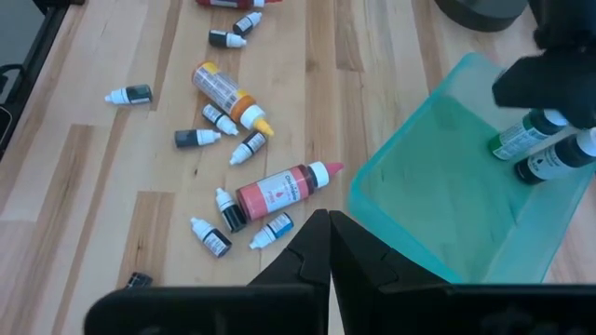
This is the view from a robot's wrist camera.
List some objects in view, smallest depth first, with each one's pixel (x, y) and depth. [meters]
- small dropper bottle: [210, 236]; 0.293 m
- pink bottle: [258, 199]; 0.298 m
- small dropper bottle: [234, 217]; 0.305 m
- small dropper bottle: [278, 227]; 0.306 m
- black bottle: [578, 150]; 0.313 m
- small dropper bottle: [192, 138]; 0.332 m
- small dropper bottle: [255, 140]; 0.339 m
- orange bottle: [237, 103]; 0.339 m
- small dropper bottle: [138, 94]; 0.346 m
- small dropper bottle: [211, 113]; 0.348 m
- teal plastic bin: [435, 193]; 0.364 m
- small dropper bottle: [220, 38]; 0.393 m
- small dropper bottle: [245, 25]; 0.406 m

